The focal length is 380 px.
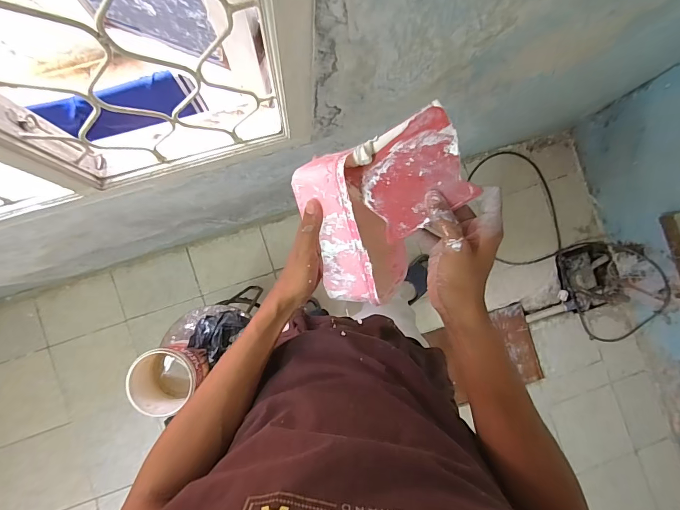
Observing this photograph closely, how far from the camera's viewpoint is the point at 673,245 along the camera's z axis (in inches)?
53.47

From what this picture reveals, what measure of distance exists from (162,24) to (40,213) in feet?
1.580

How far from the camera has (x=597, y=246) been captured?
5.610ft

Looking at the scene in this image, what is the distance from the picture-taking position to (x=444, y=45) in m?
0.630

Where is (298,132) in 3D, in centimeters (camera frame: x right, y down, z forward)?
(-8.7, -25.7, 79.1)

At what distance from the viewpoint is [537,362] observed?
1.663 metres

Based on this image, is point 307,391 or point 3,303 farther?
point 3,303

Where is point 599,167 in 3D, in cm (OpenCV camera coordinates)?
(113.4, -38.2, 164.2)

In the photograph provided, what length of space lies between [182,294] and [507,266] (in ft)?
4.601

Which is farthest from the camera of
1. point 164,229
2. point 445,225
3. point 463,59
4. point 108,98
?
point 164,229

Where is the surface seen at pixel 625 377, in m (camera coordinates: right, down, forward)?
(1.276, 0.550, 1.681)

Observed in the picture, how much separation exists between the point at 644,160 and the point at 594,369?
905 mm

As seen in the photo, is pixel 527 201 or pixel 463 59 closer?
pixel 463 59

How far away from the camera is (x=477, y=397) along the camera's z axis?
39.2 cm

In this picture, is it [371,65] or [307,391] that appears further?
[371,65]

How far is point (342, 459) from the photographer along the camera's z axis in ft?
0.934

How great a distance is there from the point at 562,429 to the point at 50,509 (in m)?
2.262

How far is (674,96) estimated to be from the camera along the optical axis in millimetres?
1236

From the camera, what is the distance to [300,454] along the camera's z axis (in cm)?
29.0

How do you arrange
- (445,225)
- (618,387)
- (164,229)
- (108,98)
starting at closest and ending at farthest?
(445,225) → (108,98) → (164,229) → (618,387)

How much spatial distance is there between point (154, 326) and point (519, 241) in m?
1.604

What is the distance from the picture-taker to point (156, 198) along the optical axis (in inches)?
36.43

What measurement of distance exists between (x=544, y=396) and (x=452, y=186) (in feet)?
5.373
